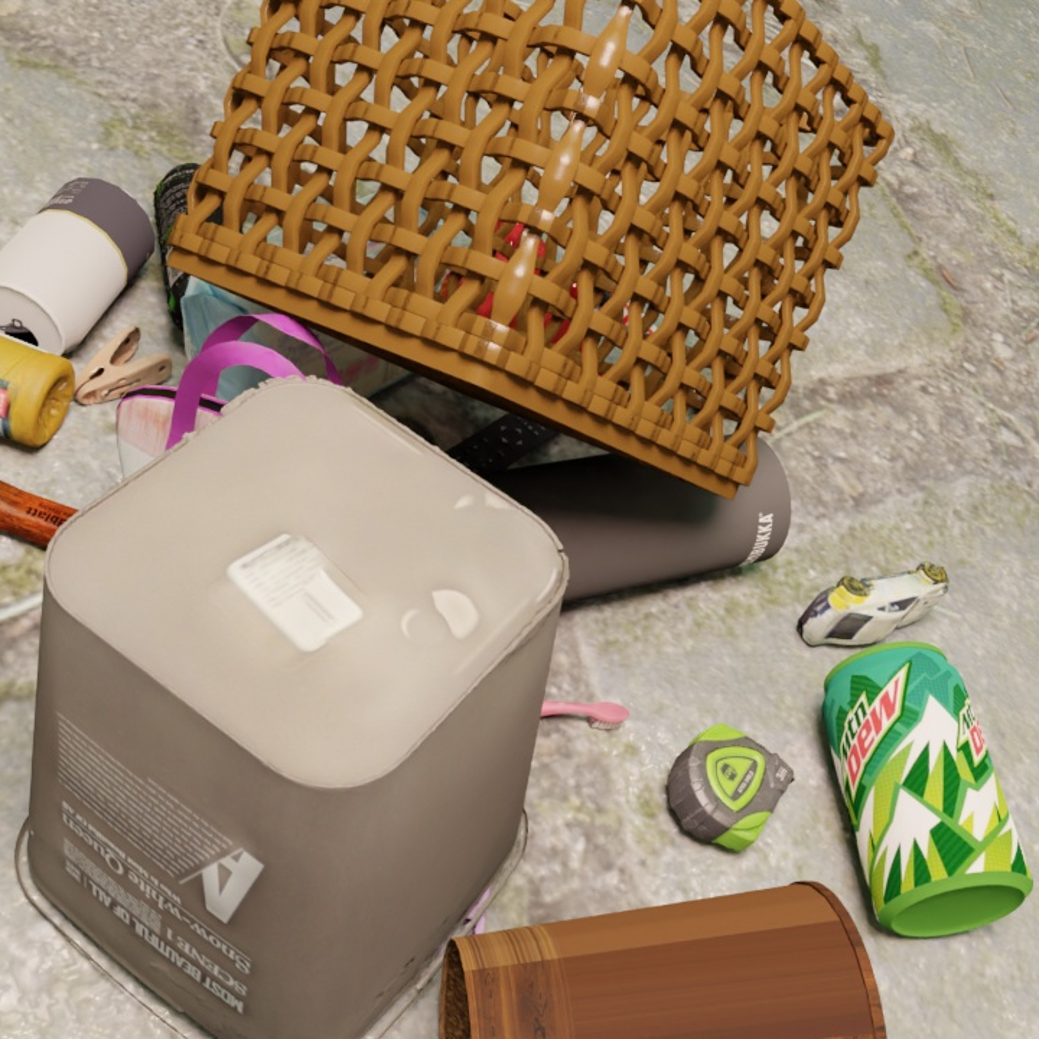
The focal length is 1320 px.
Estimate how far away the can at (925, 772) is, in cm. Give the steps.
Edge pixels: (875, 645), (960, 934)
Physical span across the view: about 16.6 cm
Span in the image = sqrt((960 - 875)^2 + (934 - 645)^2) = 301 px
Depth = focal length * physical span / span in the image = 1320 * 16.6 / 301 = 72.8 cm
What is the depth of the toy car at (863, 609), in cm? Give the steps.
Edge pixels: (798, 620), (944, 594)
Physical span across the view: about 9.3 cm
Span in the image = sqrt((944 - 798)^2 + (620 - 594)^2) = 148 px
Depth = focal length * physical span / span in the image = 1320 * 9.3 / 148 = 82.9 cm
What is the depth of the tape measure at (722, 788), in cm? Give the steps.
Edge pixels: (753, 739), (691, 838)
Physical span across the view: about 6.3 cm
Span in the image = sqrt((753 - 691)^2 + (838 - 739)^2) = 117 px
Depth = focal length * physical span / span in the image = 1320 * 6.3 / 117 = 71.1 cm
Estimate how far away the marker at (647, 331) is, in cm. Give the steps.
Edge pixels: (599, 305), (698, 340)
Physical span across the view: about 7.4 cm
Span in the image = sqrt((698 - 599)^2 + (340 - 305)^2) = 105 px
Depth = focal length * physical span / span in the image = 1320 * 7.4 / 105 = 93.0 cm
